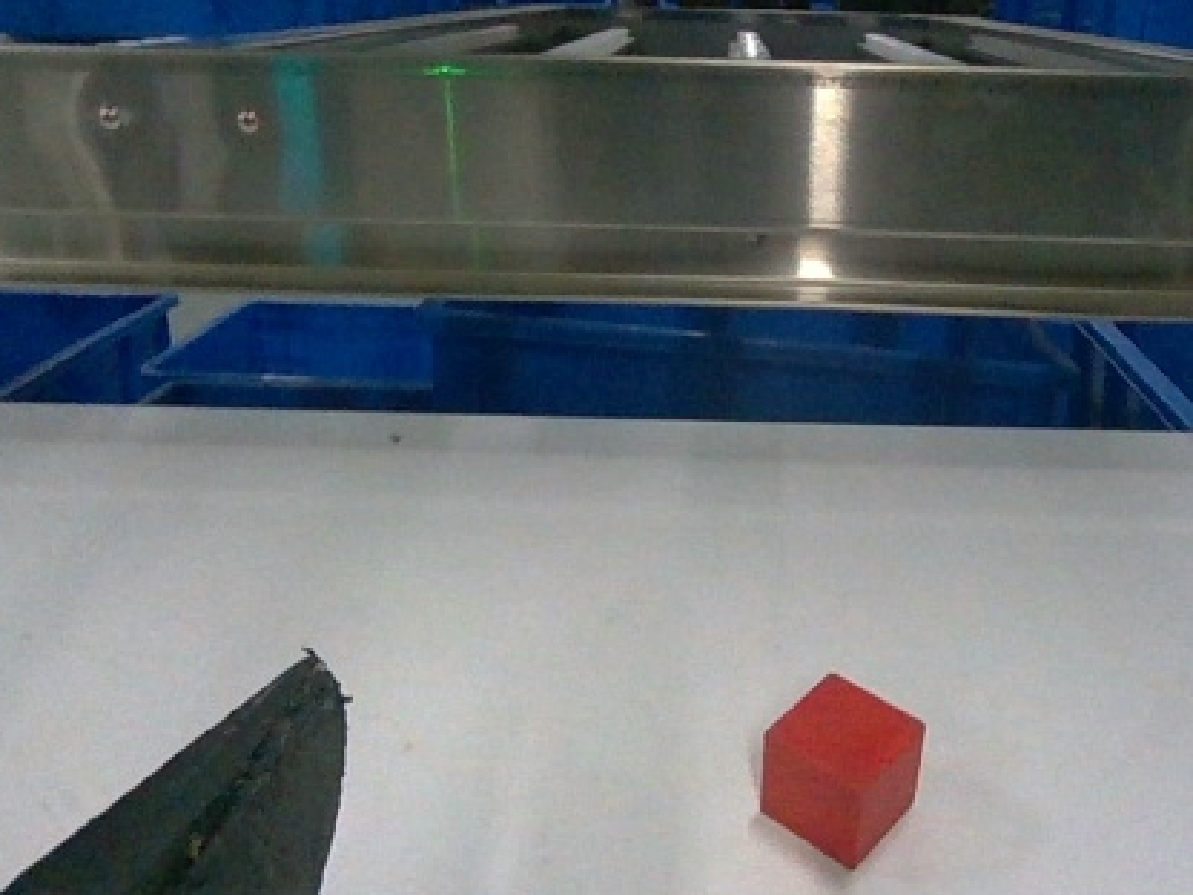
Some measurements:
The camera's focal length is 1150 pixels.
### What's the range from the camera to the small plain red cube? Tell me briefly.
It's about 0.334 m away.

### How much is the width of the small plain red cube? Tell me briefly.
0.047 m wide.

